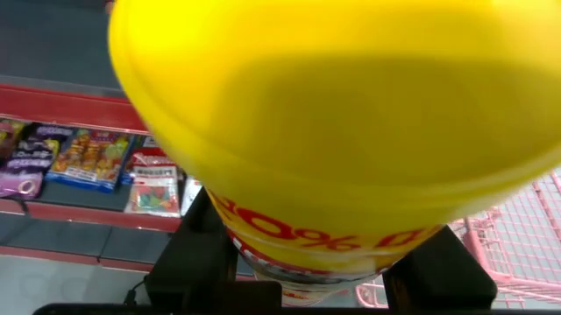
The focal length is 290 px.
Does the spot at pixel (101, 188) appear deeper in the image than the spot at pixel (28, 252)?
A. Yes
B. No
B. No
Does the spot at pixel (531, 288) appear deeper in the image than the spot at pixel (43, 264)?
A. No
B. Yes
A. No
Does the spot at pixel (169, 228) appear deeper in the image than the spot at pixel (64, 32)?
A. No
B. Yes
B. Yes
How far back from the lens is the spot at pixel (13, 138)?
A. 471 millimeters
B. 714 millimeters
B. 714 millimeters
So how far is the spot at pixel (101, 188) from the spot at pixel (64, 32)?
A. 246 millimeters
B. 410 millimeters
B. 410 millimeters
